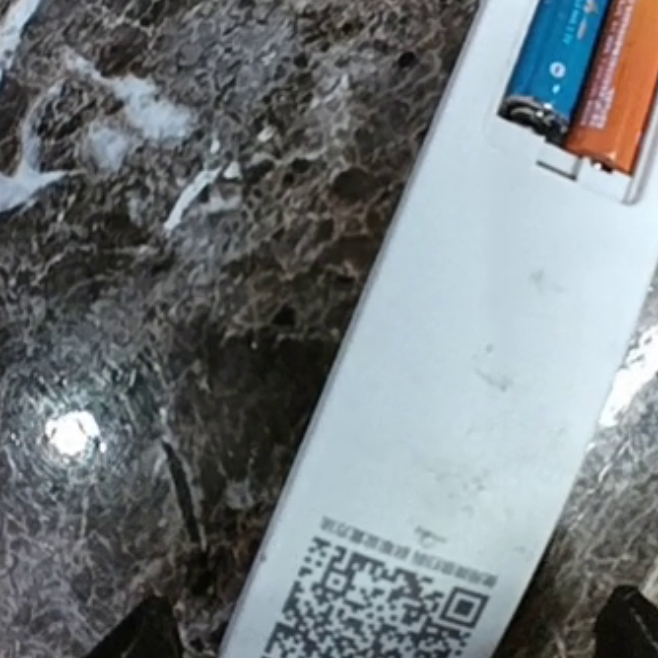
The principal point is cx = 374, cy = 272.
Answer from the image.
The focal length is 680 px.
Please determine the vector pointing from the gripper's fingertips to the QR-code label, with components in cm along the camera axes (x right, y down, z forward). (-0.3, -0.6, -1.1)
